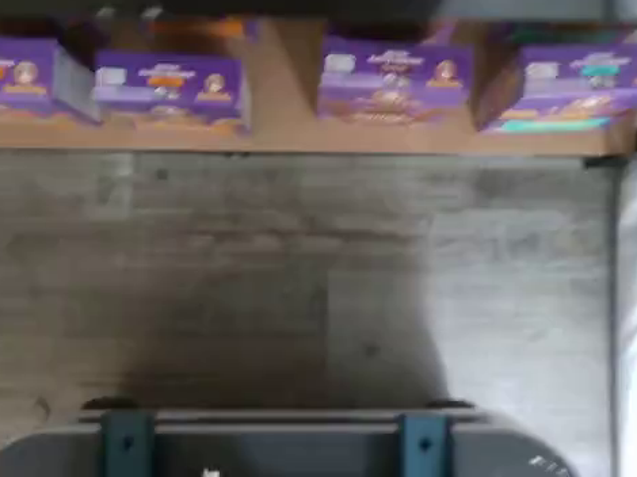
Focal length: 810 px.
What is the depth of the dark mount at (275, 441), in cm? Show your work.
Actual size ≈ 43.4 cm
Edges: (14, 441), (541, 441)
Size in pixels = 541 - 14 = 527 px
Distance from the camera = focal length × actual size / size in pixels = 810 × 43.4 / 527 = 66.7 cm
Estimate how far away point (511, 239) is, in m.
1.010
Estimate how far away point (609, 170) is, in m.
1.013
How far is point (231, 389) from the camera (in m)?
1.008
